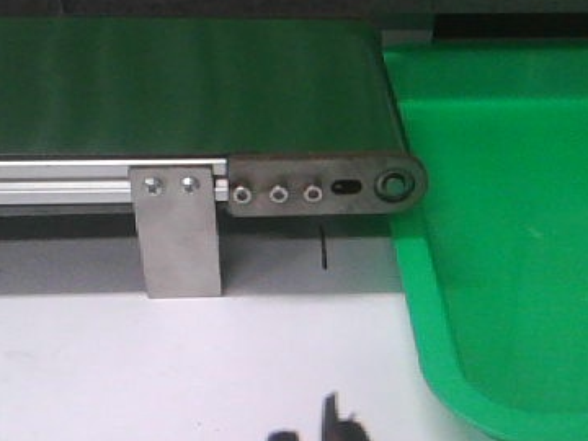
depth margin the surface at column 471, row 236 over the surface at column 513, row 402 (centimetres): 9.3
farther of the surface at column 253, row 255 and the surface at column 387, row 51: surface at column 387, row 51
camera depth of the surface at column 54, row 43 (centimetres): 41.6
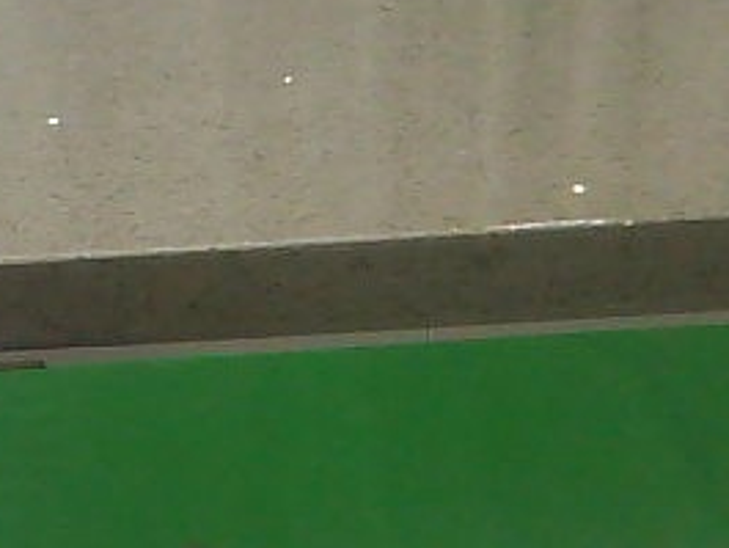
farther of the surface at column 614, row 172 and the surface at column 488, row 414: surface at column 614, row 172
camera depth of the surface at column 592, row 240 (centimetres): 55.9
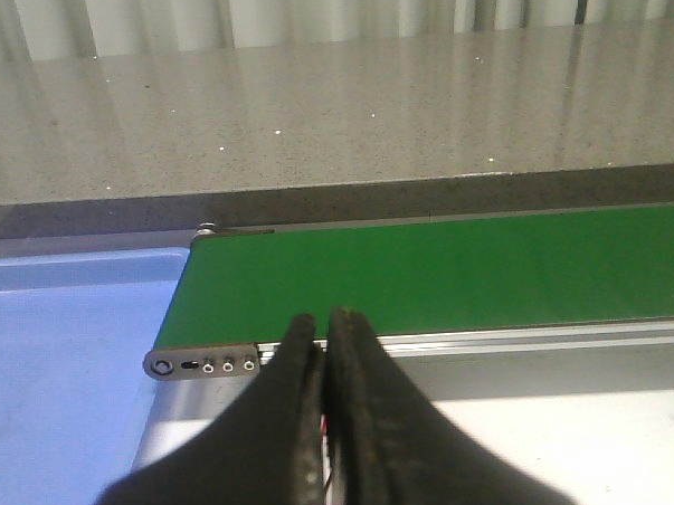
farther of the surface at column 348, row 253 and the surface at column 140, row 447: surface at column 348, row 253
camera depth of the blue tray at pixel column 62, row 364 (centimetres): 48.5
